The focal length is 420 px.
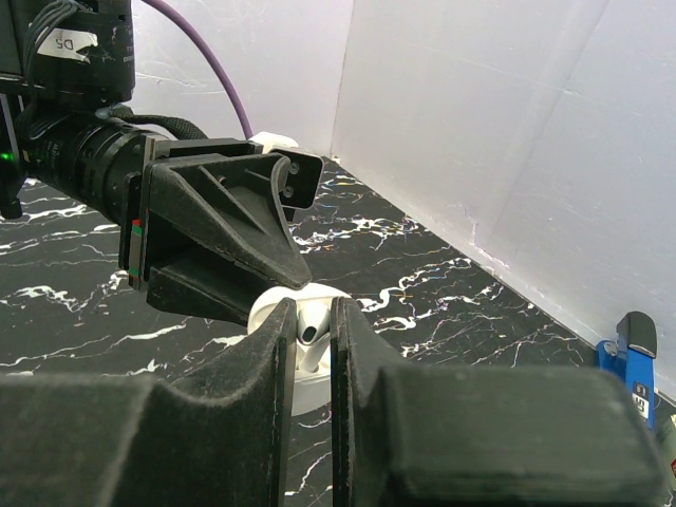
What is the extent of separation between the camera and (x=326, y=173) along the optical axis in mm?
754

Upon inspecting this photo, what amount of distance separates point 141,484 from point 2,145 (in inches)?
10.24

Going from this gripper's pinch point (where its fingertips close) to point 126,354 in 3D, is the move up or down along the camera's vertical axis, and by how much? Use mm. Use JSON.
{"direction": "down", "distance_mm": 66}

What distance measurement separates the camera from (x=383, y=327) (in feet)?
1.427

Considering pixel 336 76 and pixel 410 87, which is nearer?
pixel 410 87

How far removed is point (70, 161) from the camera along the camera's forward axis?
22.6 centimetres

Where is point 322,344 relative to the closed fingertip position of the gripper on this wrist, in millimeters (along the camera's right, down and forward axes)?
(2, 16, 8)

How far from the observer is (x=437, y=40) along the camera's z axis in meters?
0.601

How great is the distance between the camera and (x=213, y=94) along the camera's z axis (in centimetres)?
66.8

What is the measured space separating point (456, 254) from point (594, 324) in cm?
18.9

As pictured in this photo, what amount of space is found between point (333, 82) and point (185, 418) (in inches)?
32.17

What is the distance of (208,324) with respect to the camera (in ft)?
1.297

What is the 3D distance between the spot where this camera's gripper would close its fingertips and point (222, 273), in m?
0.068

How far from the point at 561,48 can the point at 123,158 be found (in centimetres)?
48.2

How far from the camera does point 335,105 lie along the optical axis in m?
0.812

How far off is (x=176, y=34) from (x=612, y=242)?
634 mm

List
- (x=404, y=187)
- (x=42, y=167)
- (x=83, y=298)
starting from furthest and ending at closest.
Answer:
(x=404, y=187) → (x=83, y=298) → (x=42, y=167)

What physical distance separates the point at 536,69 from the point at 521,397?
0.568 m

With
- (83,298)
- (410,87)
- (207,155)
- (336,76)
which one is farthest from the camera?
(336,76)

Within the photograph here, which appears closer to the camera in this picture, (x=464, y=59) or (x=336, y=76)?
(x=464, y=59)

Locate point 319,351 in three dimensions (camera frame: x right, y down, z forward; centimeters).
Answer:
(-0.7, 3.6, 15.9)

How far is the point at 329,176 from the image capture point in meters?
0.742

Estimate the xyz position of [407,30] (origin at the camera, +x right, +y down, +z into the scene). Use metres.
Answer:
(0.106, -0.353, 0.641)

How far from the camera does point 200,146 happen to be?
0.696 ft

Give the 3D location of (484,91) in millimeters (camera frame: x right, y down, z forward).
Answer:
(197, -225, 559)

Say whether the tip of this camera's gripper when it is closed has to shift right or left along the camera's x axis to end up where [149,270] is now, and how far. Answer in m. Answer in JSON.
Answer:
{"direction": "left", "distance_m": 0.083}

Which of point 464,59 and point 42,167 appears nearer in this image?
point 42,167
